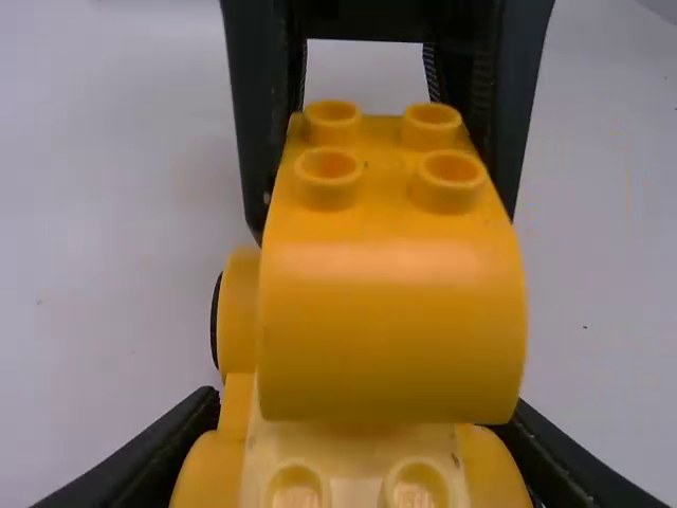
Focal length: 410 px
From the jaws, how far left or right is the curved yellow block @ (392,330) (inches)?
Right by 0.2 inches.
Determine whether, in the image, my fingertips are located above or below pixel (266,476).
Above.
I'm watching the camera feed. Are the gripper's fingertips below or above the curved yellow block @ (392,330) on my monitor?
Below.
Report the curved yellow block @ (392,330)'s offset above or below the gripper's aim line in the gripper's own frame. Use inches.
Up by 1.7 inches.
